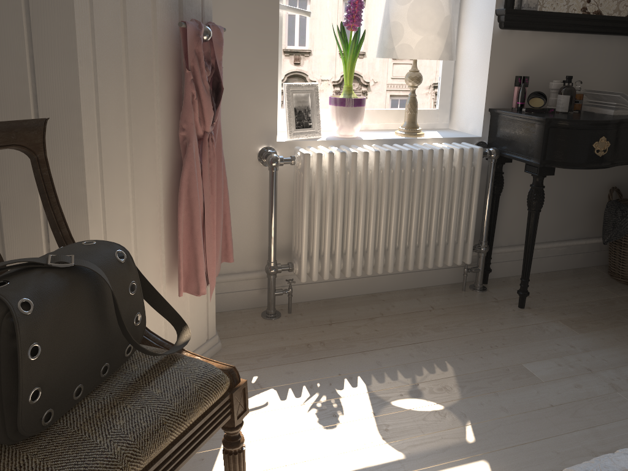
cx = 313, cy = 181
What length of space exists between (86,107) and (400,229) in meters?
1.35

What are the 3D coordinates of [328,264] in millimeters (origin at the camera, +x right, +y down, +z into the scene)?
(57, 328, 2138)

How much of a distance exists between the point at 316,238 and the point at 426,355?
1.91 feet

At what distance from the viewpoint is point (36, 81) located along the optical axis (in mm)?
1228

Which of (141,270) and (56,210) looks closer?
(56,210)

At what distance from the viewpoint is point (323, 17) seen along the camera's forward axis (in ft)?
7.64

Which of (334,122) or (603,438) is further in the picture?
(334,122)

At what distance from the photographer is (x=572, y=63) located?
8.20ft

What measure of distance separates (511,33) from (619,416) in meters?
1.53

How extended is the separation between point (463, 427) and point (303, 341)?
2.14ft

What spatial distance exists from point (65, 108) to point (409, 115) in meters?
1.49

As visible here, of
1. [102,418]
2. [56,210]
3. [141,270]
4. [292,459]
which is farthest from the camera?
[141,270]

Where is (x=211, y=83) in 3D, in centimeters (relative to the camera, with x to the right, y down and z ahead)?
(-32, -30, 169)

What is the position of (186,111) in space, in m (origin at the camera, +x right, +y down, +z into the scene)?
(-0.36, -0.20, 1.52)

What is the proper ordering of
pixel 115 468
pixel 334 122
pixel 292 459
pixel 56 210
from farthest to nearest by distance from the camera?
pixel 334 122, pixel 292 459, pixel 56 210, pixel 115 468

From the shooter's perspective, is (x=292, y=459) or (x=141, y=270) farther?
(x=141, y=270)

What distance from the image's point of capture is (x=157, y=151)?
153 centimetres

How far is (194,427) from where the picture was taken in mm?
917

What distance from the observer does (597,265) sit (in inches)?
112

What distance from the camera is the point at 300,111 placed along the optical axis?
219cm

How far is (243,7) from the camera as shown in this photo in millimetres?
1965

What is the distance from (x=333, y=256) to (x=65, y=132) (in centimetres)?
119

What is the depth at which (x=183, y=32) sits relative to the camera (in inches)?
58.4
